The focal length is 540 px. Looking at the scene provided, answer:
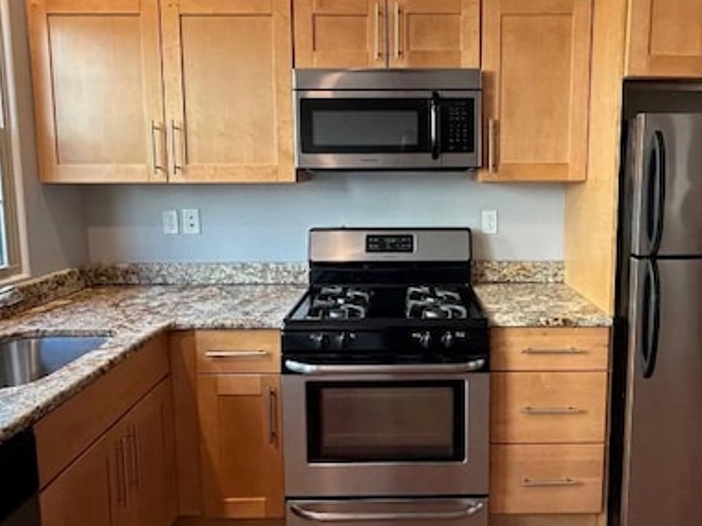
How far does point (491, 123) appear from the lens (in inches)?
86.5

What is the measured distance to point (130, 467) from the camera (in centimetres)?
193

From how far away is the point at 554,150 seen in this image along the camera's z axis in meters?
2.20

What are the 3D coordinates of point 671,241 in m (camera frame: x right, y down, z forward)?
(1.13, -0.08, 1.78)

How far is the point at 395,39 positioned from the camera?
2.16 m

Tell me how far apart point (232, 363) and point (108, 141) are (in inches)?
43.2

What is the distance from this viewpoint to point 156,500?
2.12 m

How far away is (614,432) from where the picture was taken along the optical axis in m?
2.08

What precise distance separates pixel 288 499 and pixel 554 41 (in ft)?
6.86

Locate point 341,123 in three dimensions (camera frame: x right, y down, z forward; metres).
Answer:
(-0.03, -0.59, 2.25)

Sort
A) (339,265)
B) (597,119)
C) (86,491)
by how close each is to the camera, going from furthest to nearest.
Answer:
(339,265) → (597,119) → (86,491)

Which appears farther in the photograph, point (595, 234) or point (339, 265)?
point (339, 265)

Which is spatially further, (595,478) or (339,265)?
(339,265)

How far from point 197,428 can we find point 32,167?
1.28 m

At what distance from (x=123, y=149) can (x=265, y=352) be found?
1.08 m

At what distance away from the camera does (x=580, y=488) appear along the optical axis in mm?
2099

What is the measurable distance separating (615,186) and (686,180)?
0.24 metres

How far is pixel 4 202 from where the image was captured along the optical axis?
234 cm

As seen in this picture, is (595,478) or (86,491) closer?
(86,491)

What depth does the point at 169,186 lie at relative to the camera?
272 cm

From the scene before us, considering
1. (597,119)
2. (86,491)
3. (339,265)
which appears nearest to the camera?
(86,491)

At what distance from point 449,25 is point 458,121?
0.40m

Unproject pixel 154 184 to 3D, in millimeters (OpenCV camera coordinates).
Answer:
(-880, -371, 2600)
